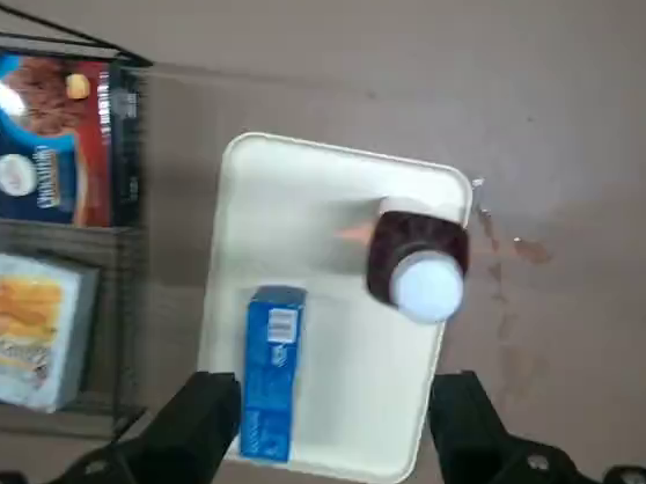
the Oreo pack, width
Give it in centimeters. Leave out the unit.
5.3
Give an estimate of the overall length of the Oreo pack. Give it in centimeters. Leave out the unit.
18.4
